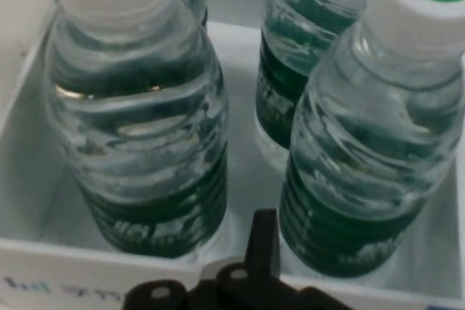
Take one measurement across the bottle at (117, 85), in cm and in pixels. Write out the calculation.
True span ≈ 5.5 cm
Edges: (44, 85), (223, 85)
Span in pixels = 223 − 44 = 179 px
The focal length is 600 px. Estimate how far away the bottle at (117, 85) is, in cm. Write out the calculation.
Distance = focal length × true span / span in pixels = 600 × 5.5 / 179 = 18.4 cm
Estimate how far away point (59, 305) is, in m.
0.268
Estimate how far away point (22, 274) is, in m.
0.238
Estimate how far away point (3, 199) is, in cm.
24.8
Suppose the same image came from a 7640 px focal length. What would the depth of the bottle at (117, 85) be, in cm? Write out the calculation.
Distance = focal length × true span / span in pixels = 7640 × 5.5 / 179 = 234.7 cm
